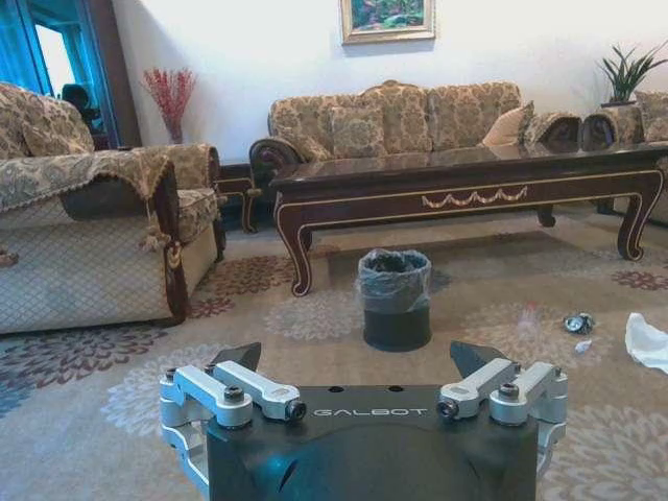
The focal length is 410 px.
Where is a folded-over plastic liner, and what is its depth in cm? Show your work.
Pixel: (392, 279)
Edges: (357, 280), (428, 283)
Span in pixels = √((428 − 357)² + (283 − 280)²) = 71 px
Physical span ≈ 21.6 cm
Depth = focal length × physical span ÷ span in pixels = 410 × 21.6 ÷ 71 = 124.7 cm
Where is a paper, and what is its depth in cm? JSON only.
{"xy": [645, 341], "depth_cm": 118.5}
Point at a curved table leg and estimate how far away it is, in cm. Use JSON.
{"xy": [546, 219], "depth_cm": 253.4}
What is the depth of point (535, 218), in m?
2.769
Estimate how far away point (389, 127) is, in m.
3.319
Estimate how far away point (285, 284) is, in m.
1.957
